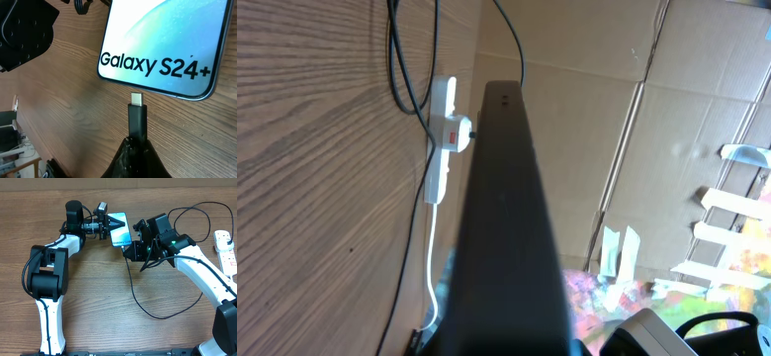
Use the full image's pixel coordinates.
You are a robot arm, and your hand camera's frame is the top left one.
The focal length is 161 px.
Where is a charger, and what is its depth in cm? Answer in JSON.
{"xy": [138, 118], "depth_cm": 8.8}
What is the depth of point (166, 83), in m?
0.084
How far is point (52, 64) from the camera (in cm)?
49.9
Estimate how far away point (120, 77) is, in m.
0.096
